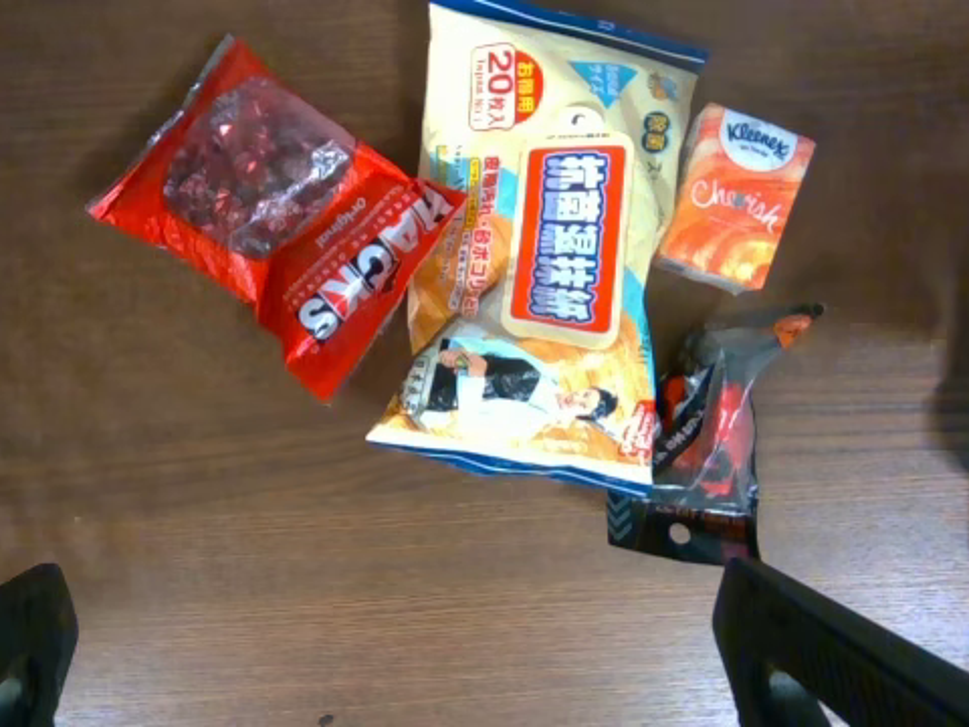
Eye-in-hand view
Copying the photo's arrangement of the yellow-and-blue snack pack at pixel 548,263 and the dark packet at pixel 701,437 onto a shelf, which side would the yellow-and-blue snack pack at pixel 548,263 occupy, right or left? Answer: left
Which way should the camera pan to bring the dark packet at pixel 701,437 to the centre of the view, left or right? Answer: right
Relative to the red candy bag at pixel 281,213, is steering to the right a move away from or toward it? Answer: away from
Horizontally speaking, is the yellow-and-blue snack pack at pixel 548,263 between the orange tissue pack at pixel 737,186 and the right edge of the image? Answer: no
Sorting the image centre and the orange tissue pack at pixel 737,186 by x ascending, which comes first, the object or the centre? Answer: the centre
